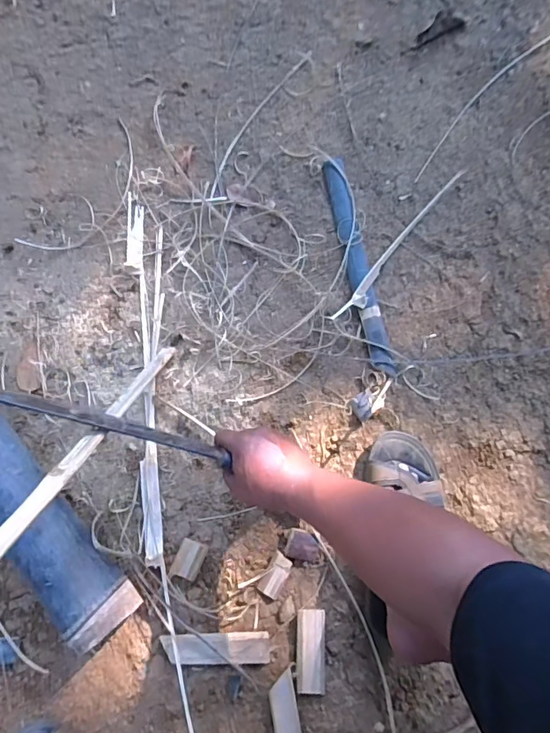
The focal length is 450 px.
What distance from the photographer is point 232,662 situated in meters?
0.603

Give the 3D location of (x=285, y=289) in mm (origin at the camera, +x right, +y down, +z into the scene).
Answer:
(17, -127, 741)

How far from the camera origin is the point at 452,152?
2.625 ft

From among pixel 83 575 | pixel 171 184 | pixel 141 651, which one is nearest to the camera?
pixel 83 575

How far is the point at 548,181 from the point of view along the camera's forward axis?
2.585 ft

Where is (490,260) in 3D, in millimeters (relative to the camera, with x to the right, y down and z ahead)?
(354, -175, 744)

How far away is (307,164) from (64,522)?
0.677 metres

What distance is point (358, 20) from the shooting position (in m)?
0.871

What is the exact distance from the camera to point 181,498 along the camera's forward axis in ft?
2.183

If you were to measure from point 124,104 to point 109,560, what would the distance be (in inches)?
30.07

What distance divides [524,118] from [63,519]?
100.1 centimetres

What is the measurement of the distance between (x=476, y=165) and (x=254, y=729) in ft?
3.069

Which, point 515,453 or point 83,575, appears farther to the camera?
point 515,453

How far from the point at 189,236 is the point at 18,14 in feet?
1.941

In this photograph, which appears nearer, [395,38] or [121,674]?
[121,674]

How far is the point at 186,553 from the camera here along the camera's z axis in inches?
25.30

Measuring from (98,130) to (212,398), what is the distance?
1.731 feet

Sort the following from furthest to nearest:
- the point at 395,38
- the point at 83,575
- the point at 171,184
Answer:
the point at 395,38
the point at 171,184
the point at 83,575

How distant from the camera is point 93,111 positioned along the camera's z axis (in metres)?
0.813

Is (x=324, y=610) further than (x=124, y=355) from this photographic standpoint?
No

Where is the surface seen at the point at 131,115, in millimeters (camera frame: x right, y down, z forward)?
(-257, -451, 810)

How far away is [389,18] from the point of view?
873 mm

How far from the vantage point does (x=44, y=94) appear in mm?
819
